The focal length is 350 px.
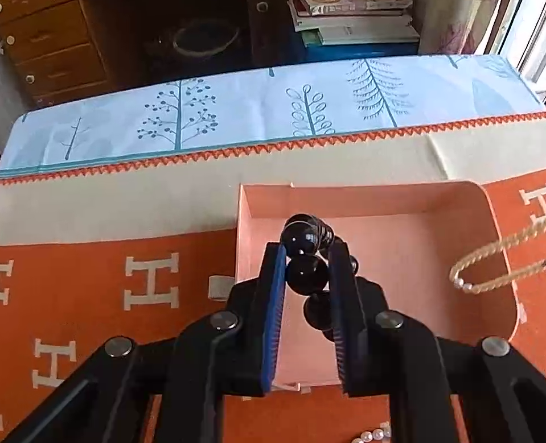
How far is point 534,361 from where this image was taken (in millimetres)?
201

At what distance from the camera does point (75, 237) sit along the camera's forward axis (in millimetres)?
276

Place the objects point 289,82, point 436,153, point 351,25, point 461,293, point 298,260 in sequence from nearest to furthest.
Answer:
point 298,260
point 461,293
point 436,153
point 289,82
point 351,25

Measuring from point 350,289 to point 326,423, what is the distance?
0.169m

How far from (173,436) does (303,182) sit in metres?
0.255

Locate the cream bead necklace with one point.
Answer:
(528, 255)

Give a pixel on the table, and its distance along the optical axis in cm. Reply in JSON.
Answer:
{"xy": [101, 210], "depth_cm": 28.7}

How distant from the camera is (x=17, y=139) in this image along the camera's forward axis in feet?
1.111

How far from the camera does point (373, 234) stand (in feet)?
0.852

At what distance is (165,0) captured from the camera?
983 mm

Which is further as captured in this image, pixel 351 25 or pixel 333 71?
pixel 351 25

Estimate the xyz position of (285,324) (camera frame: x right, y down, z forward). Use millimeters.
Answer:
(7, 72, 235)

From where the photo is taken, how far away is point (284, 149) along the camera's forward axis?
0.306 metres

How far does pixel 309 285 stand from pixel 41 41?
1.184 metres

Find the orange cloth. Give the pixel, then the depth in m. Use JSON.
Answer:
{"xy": [78, 288], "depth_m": 0.255}

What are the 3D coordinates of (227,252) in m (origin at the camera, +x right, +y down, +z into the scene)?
(-0.035, 0.024, 0.265)

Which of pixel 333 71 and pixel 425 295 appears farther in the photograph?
pixel 333 71

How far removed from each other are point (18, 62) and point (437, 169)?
1.263 metres

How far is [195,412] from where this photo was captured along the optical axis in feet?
0.172

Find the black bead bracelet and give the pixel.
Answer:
[308, 275]

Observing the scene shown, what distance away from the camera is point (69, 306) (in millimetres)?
248
